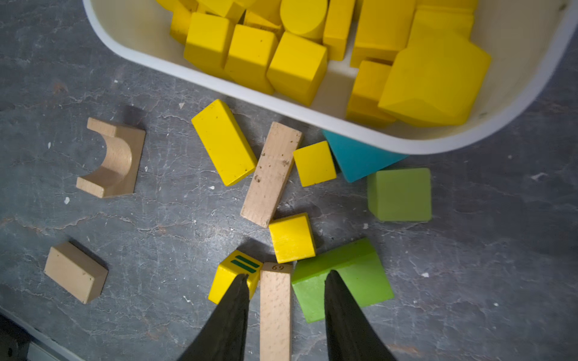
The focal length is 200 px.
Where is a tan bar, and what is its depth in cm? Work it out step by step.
Pixel: (275, 306)
Opposite edges: (260, 311), (291, 311)
Size in pixels = 291 - 260 = 31 px
Physical size ≈ 2.5 cm
Distance from the camera = focal length * physical size / size in pixels = 200 * 2.5 / 31 = 16.1 cm
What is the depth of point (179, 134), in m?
0.188
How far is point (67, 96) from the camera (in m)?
0.212
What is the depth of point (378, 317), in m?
0.159
